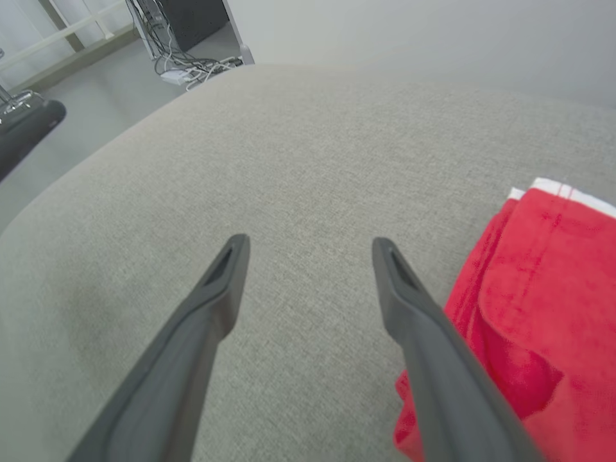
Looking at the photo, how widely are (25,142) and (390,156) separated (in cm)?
23.6

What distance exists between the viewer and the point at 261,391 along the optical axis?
0.17 meters

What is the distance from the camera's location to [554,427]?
0.318 ft

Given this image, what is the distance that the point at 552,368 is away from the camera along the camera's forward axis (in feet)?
0.34

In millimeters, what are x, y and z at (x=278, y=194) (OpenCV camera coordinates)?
(-25, -32, 267)

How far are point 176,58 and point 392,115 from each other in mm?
2133

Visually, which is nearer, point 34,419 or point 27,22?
point 34,419

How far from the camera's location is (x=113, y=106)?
72.93 inches

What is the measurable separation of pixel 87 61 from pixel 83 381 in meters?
3.39

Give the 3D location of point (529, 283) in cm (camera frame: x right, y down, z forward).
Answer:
(8.6, 2.1, 12.0)

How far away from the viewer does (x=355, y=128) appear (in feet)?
1.01

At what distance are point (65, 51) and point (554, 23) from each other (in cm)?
347.9

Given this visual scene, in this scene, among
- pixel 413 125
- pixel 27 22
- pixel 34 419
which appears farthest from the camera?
pixel 27 22

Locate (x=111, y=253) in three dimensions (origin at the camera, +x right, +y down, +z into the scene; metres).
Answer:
(-0.178, 0.020, 0.286)

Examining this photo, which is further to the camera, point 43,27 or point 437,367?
point 43,27

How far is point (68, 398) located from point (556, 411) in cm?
28.2

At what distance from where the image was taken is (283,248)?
228mm

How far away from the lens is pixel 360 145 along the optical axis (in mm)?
284

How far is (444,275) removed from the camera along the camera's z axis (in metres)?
0.18

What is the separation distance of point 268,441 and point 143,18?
2.37 m

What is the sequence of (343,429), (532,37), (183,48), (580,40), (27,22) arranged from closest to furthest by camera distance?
(343,429), (580,40), (532,37), (183,48), (27,22)

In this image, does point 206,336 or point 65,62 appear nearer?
point 206,336

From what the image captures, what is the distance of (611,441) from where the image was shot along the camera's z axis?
0.299 feet
